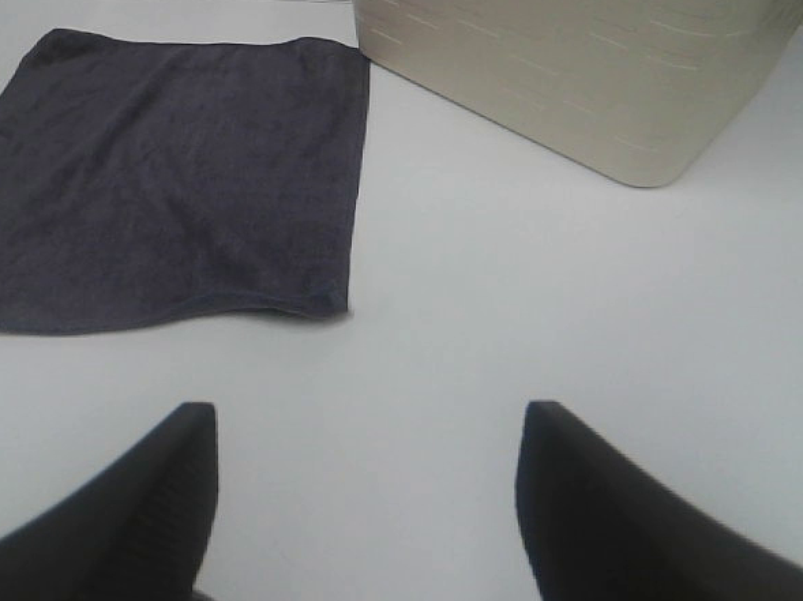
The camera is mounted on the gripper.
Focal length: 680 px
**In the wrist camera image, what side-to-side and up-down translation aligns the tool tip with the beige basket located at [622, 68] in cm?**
Right by 17.5 cm and up by 3.7 cm.

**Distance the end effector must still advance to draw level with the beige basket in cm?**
36.3 cm.

